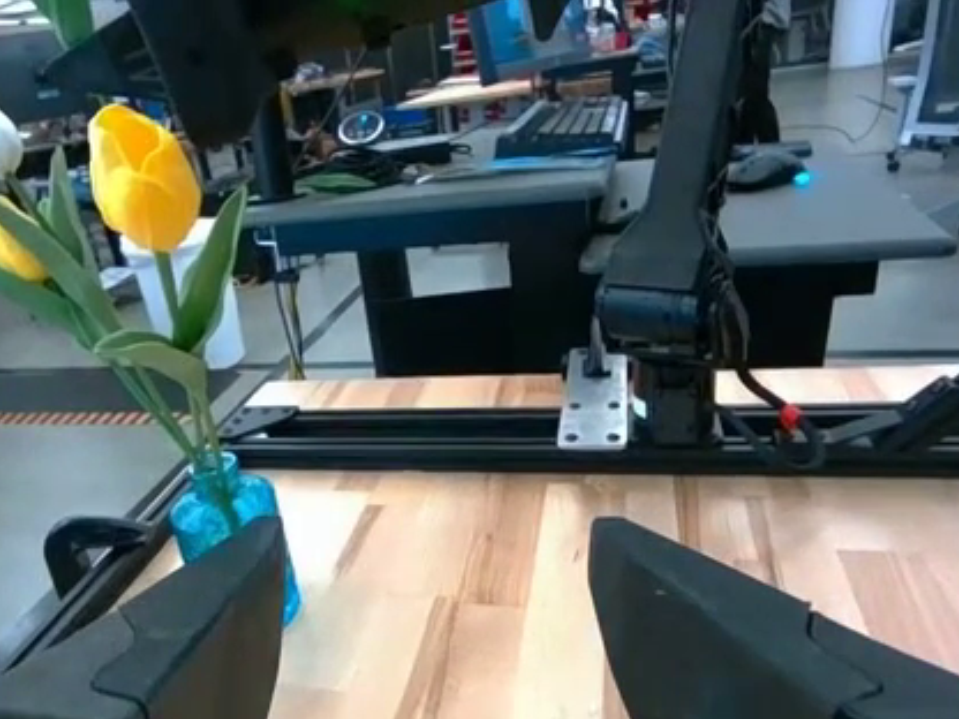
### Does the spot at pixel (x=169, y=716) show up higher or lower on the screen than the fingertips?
lower

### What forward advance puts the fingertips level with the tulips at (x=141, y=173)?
14.0 centimeters

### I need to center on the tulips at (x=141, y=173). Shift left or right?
left

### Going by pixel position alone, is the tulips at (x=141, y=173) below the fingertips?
no

